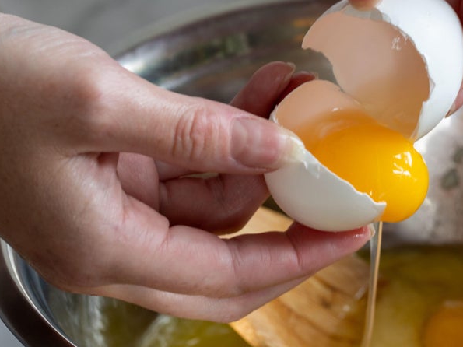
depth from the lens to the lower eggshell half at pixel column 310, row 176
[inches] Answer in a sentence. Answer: The lower eggshell half at pixel column 310, row 176 is at a depth of 15.5 in.
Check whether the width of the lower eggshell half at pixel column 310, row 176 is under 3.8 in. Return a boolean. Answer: True
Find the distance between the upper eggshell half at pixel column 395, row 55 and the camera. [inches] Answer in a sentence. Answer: The upper eggshell half at pixel column 395, row 55 is at a depth of 16.9 in.
